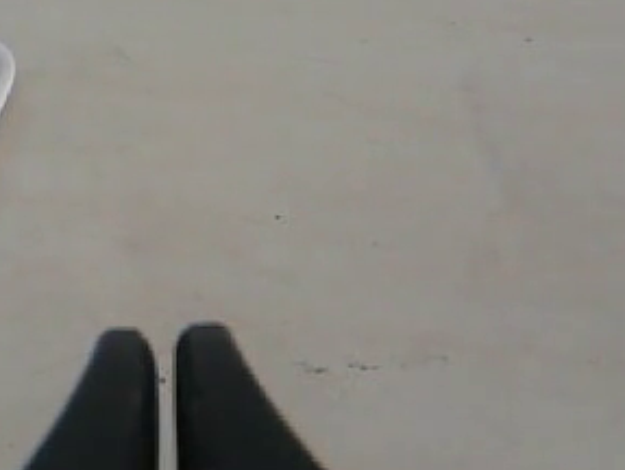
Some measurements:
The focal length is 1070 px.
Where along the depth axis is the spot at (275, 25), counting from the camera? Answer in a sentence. From the lens, the spot at (275, 25) is about 20.7 in away.
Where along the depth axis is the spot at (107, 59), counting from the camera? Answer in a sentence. From the lens, the spot at (107, 59) is about 18.8 in away.
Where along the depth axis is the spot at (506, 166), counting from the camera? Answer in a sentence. From the lens, the spot at (506, 166) is about 18.2 in away.
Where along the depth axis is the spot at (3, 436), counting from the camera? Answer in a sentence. From the lens, the spot at (3, 436) is about 12.4 in away.
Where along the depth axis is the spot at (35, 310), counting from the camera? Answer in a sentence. From the lens, the spot at (35, 310) is about 14.0 in away.
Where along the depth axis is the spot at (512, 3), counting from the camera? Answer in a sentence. From the lens, the spot at (512, 3) is about 22.9 in away.
